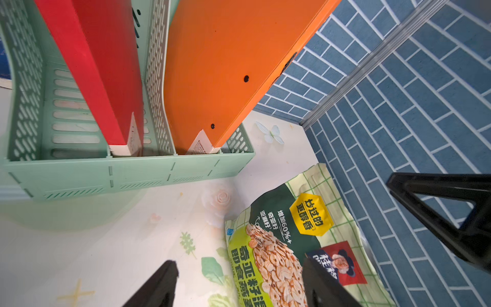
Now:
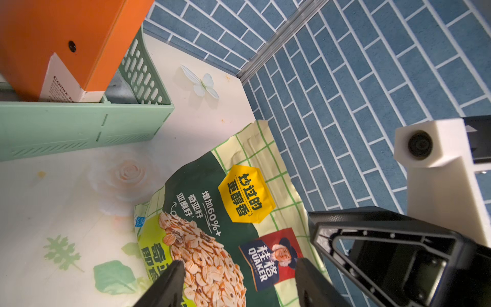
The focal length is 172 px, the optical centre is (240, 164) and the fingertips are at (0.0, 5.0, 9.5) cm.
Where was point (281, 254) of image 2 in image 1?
[340, 263]
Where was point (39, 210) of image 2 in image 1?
[179, 215]
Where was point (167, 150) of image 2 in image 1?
[245, 183]
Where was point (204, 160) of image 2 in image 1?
[280, 189]
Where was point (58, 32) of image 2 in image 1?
[206, 119]
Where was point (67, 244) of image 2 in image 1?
[190, 238]
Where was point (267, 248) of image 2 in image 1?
[328, 257]
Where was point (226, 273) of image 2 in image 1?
[295, 273]
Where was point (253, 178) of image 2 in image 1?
[316, 203]
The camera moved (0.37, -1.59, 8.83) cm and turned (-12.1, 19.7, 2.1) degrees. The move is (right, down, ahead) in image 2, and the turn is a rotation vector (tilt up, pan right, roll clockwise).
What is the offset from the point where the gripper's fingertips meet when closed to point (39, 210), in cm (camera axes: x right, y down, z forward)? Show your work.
Same point in image 1: (179, 215)
Lens distortion: small
Without the rotation = (179, 215) rotated by (12.1, -19.7, -2.1) degrees = (106, 187)
Disparity in x = 106 - 39 = 67 px
Pixels from centre = 106 - 240 = -134 px
Depth = (focal length * move right - pixels from centre * move ahead) / disparity = (172 * 0.37 - (-134) * 8.83) / 67 = (63.64 - (-1183.22)) / 67 = 1246.86 / 67 = 18.6 cm
Right of the camera: about -21.8 cm
Down from the camera: about 4.6 cm
Offset = (right, down, depth) - fingertips = (-21.8, 4.6, 18.6) - (0.0, 5.0, 9.5) = (-21.8, -0.4, 9.1) cm
Is that point where the fingertips would close? no
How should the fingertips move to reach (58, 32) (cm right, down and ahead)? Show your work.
Same point in image 1: (206, 119)
Lens distortion: small
Without the rotation = (206, 119) rotated by (12.1, -19.7, -2.1) degrees = (127, 69)
Disparity in x = 127 - 58 = 69 px
Pixels from centre = 127 - 240 = -113 px
Depth = (focal length * move right - pixels from centre * move ahead) / disparity = (172 * 0.37 - (-113) * 8.83) / 69 = (63.64 - (-997.79)) / 69 = 1061.43 / 69 = 15.4 cm
Right of the camera: about -16.2 cm
Down from the camera: about -11.2 cm
Offset = (right, down, depth) - fingertips = (-16.2, -11.2, 15.4) - (0.0, 5.0, 9.5) = (-16.2, -16.2, 5.9) cm
Is that point where the fingertips would close? no
